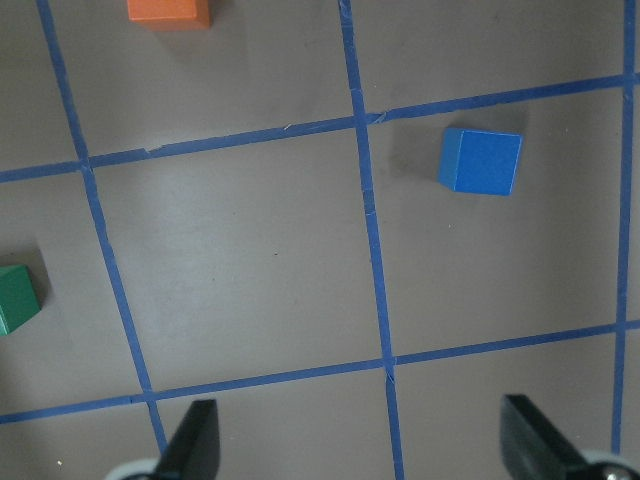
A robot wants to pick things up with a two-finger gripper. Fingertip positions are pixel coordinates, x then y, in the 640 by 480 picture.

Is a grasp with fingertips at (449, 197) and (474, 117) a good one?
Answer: Yes

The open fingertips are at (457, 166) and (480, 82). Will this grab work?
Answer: No

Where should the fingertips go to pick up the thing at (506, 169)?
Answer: [[460, 206], [488, 110]]

